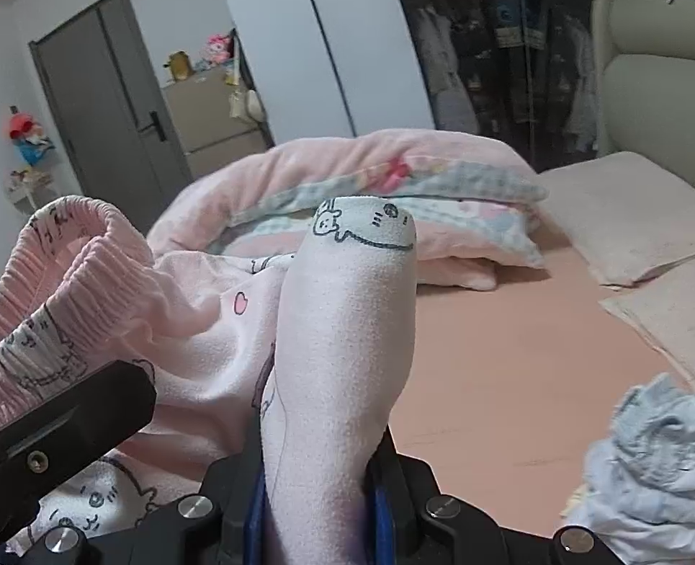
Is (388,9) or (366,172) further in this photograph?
(388,9)

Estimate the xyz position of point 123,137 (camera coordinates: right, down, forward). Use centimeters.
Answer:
(-136.5, -91.5, 238.3)

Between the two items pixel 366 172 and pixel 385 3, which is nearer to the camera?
pixel 366 172

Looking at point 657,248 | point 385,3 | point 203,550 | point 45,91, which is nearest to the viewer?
point 203,550

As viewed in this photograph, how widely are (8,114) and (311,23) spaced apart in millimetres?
1893

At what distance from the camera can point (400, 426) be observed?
1.959 ft

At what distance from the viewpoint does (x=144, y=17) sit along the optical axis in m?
1.993

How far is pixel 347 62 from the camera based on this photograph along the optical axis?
5.848 feet

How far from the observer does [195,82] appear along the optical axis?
1.898 m

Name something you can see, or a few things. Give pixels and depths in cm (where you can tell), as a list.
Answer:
- waistband (35,324)
- crumpled light-blue garment (683,490): 22.1 cm

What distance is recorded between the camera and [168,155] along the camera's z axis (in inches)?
96.42

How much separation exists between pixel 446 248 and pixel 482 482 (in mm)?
429

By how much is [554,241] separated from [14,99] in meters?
2.916

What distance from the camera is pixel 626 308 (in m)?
0.643

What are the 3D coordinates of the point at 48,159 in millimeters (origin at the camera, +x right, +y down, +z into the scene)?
(-1822, -787, 2204)

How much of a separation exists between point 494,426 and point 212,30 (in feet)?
7.592

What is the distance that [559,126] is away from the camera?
1876 mm

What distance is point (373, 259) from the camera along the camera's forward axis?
0.108 meters
